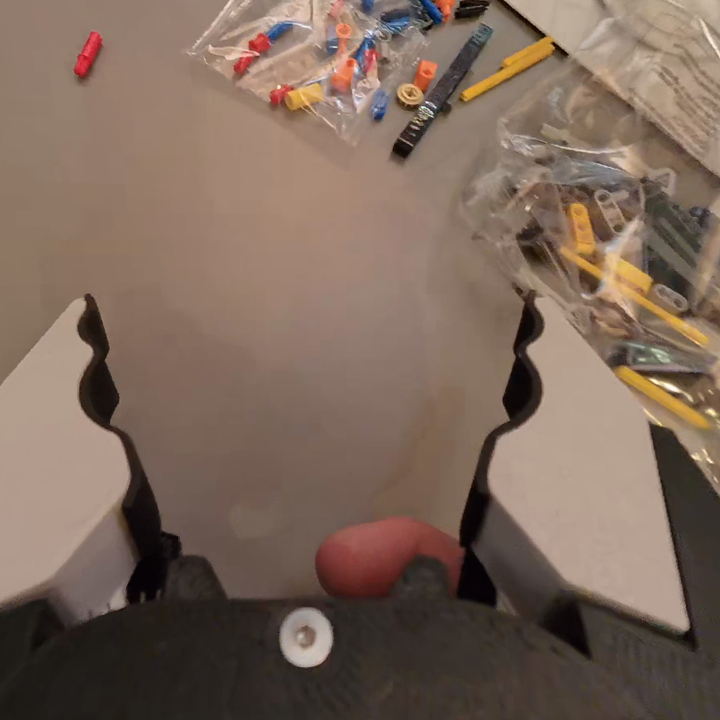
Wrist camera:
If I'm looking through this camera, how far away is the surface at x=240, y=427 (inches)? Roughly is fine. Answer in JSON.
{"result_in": 6}

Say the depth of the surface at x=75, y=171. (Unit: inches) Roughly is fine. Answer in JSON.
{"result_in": 6}

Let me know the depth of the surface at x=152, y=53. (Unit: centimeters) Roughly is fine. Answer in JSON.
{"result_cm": 18}

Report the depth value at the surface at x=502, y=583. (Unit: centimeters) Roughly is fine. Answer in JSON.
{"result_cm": 8}

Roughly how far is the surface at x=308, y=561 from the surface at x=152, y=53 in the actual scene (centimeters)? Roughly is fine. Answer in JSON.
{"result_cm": 22}

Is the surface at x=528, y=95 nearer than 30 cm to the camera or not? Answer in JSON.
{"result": true}

